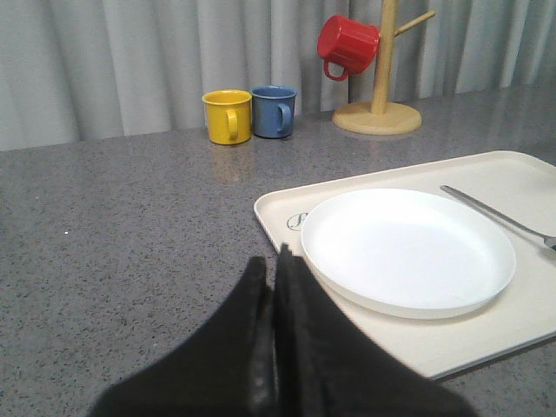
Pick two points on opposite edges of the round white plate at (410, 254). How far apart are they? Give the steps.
Real size: about 17.7 cm
Edges: (301, 232), (512, 274)
Size in pixels = sqrt((512 - 301)^2 + (274 - 232)^2) = 215 px
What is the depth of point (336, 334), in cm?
7.9
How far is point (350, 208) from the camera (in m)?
0.46
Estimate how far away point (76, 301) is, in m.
0.35
